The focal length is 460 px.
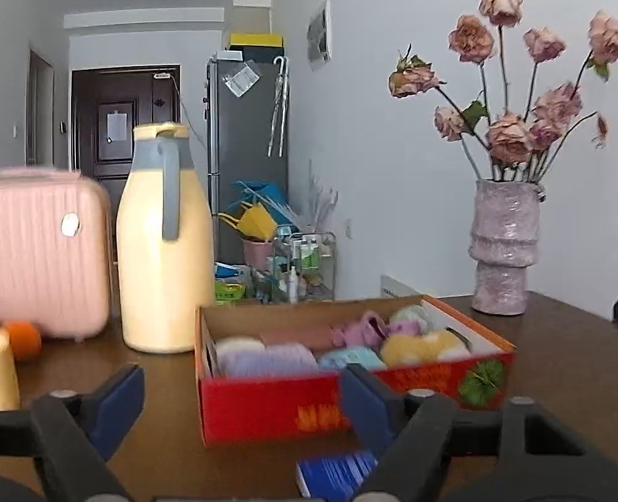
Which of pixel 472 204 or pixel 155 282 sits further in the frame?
pixel 472 204

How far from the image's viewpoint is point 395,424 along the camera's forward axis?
10.3cm

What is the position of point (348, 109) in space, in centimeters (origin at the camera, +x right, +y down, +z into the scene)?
(20.0, -66.7, 212.5)

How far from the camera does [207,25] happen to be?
4.341m

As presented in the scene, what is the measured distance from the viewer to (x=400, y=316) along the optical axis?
623 mm

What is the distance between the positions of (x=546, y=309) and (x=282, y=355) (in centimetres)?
60.4

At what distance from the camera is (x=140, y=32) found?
4.315 meters

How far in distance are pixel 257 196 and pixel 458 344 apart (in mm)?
2510

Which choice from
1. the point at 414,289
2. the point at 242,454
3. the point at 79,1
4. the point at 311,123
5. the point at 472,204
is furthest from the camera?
the point at 79,1

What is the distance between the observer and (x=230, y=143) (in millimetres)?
3210

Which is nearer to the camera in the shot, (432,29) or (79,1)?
(432,29)

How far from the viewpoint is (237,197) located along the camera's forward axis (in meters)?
3.180

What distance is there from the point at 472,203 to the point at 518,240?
50.4 cm

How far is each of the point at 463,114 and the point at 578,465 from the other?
0.713m

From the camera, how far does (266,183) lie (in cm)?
329.6

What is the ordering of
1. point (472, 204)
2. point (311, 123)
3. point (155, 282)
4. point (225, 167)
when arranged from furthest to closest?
1. point (225, 167)
2. point (311, 123)
3. point (472, 204)
4. point (155, 282)

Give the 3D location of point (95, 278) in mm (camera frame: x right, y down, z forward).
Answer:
(-301, 39, 605)

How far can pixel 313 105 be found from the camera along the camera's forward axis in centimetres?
264.0

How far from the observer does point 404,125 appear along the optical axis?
5.301 ft

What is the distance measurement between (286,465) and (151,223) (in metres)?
0.354

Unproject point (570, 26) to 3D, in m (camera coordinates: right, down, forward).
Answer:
(0.574, -0.470, 0.786)

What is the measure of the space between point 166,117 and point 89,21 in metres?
1.346

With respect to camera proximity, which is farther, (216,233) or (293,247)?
(216,233)
